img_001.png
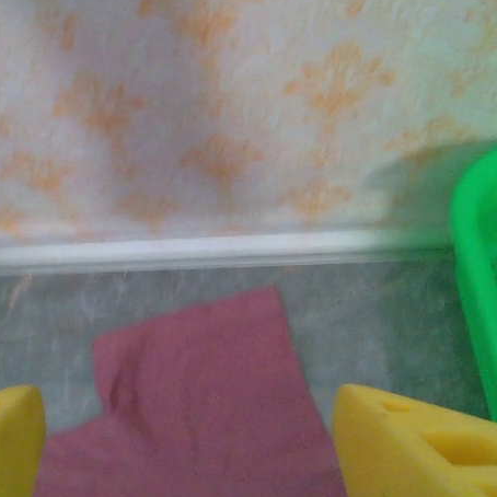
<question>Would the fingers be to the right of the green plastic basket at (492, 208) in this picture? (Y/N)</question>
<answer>N.</answer>
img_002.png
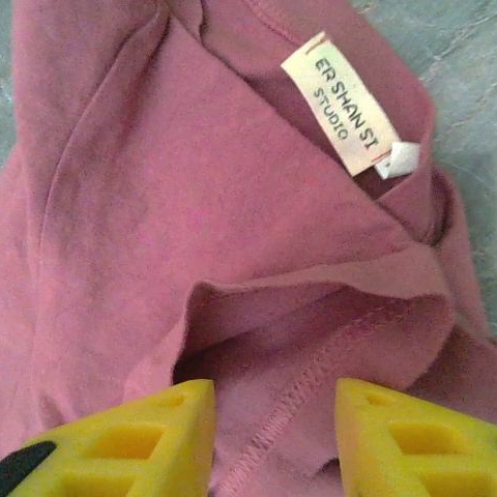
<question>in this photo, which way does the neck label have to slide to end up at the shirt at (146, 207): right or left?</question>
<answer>left</answer>
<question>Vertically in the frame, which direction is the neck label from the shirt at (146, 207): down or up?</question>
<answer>up</answer>
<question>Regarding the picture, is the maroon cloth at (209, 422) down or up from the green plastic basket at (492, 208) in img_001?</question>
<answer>down</answer>
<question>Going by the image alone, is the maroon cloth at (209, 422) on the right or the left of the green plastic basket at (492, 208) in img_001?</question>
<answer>left</answer>
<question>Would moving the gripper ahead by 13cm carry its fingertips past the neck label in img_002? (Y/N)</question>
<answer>Y.</answer>
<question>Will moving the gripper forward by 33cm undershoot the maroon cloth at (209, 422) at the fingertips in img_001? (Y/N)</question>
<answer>N.</answer>
